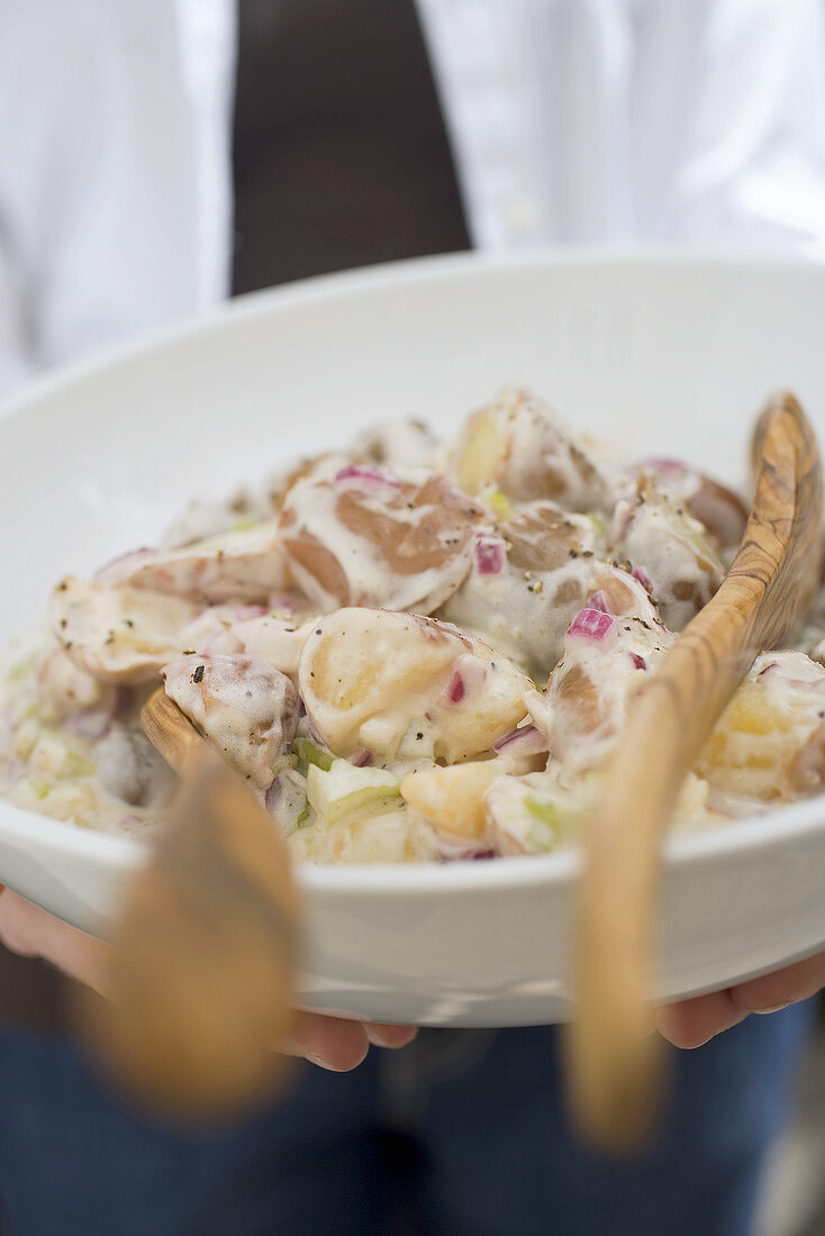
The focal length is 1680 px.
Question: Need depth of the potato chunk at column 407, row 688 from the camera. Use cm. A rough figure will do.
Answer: I'd estimate 36 centimeters.

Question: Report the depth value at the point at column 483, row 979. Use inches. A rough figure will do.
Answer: I'd say 13 inches.

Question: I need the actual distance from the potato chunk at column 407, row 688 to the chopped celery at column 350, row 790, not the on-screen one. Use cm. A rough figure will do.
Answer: I get 3 centimeters.

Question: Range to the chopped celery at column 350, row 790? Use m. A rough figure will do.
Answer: That's 0.35 meters.

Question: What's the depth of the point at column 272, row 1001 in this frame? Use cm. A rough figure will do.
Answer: Its depth is about 27 centimeters.

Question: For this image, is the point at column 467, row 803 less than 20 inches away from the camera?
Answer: Yes

